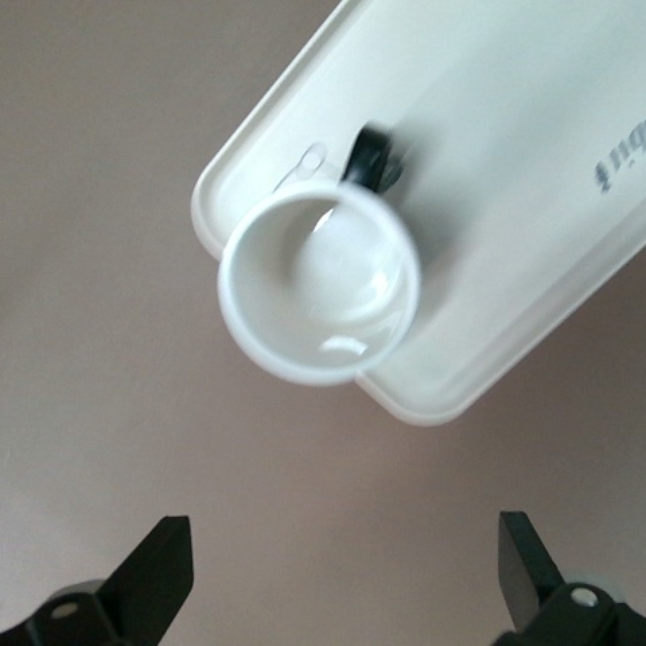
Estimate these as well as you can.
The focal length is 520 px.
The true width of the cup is 10.8 centimeters.
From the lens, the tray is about 31.5 centimeters away.
